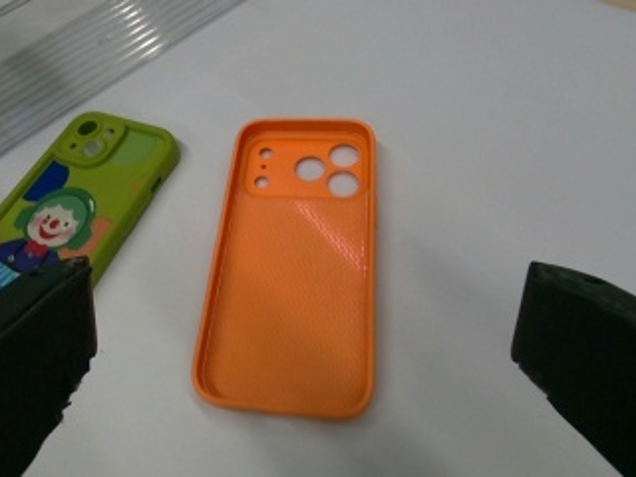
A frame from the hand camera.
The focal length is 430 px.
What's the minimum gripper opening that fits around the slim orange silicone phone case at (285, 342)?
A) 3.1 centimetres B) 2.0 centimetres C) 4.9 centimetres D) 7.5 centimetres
D)
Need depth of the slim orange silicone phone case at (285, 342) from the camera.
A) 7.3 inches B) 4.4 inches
A)
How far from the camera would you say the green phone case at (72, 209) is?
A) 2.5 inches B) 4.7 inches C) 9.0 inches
C)
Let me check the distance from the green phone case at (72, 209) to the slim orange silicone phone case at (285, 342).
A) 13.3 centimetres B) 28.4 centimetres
A)
